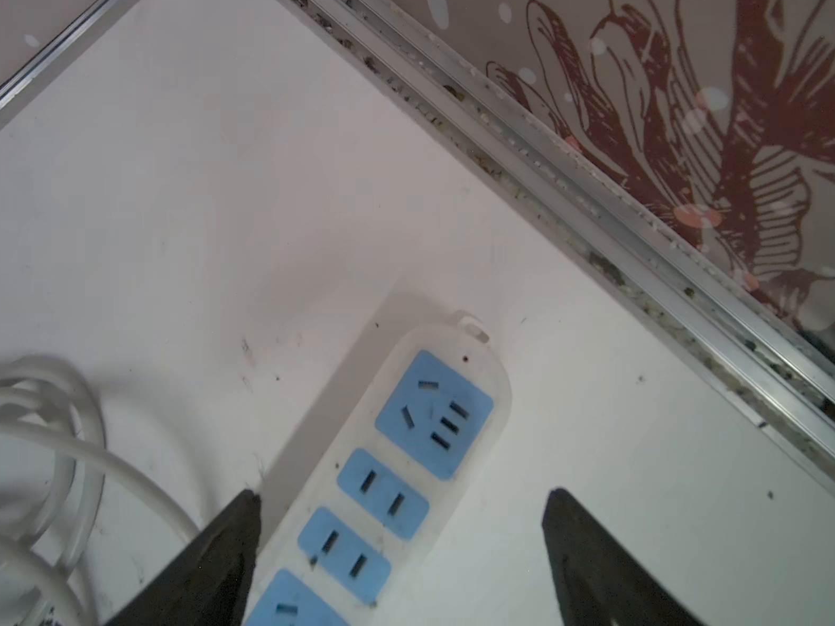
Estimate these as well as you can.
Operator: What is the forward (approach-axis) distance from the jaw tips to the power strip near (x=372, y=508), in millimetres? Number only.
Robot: 24
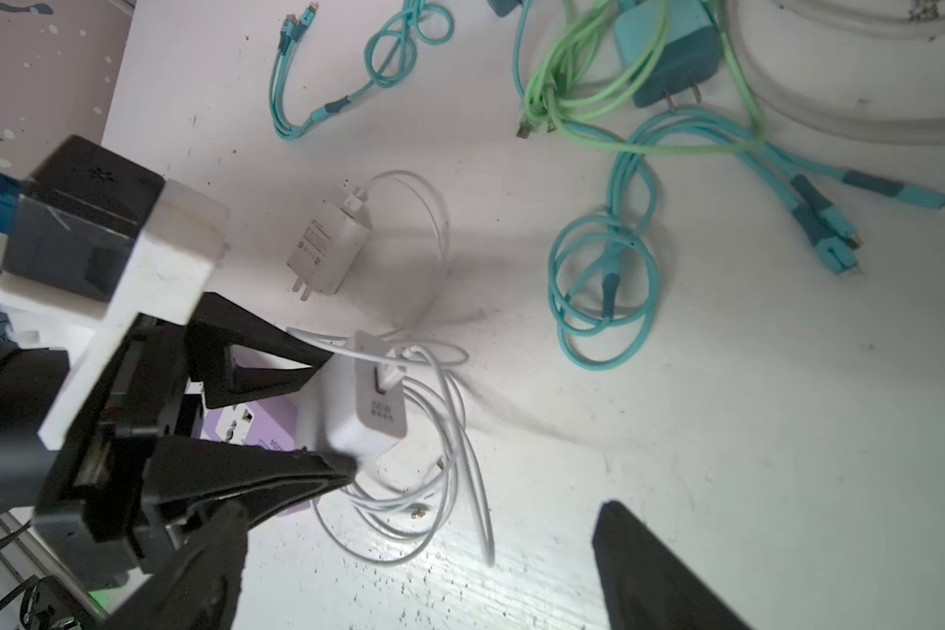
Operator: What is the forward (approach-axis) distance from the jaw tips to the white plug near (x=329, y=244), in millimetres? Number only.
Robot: 227
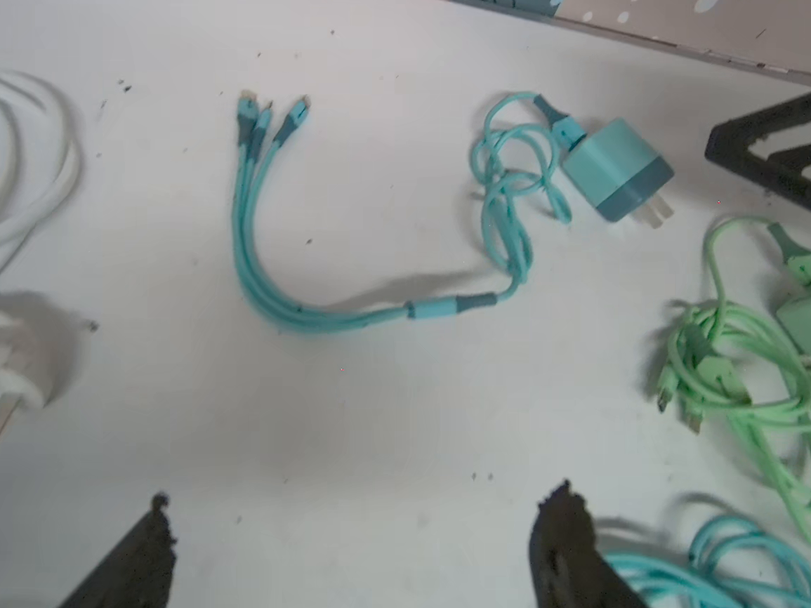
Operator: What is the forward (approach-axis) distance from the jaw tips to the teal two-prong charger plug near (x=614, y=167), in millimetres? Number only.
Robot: 196
